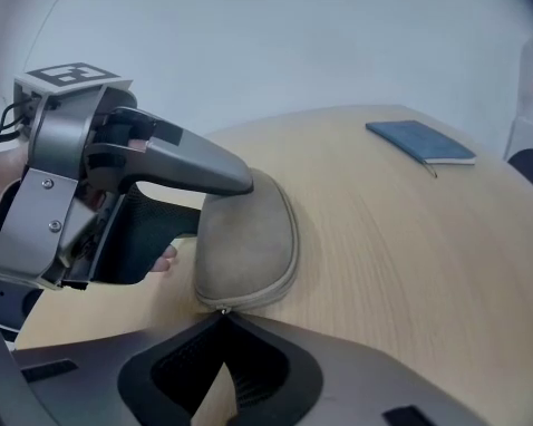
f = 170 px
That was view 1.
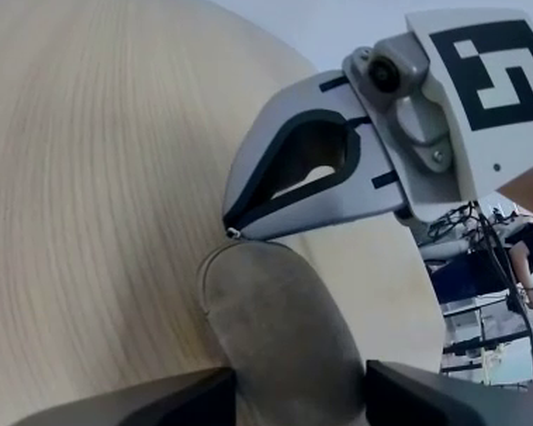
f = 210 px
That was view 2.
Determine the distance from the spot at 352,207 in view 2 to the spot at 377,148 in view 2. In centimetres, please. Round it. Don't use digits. Four centimetres
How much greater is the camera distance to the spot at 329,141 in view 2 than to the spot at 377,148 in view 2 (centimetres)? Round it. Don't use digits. Three centimetres
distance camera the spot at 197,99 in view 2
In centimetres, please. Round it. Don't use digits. Twenty-three centimetres
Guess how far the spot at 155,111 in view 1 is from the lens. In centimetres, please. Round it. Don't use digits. Seventy-five centimetres
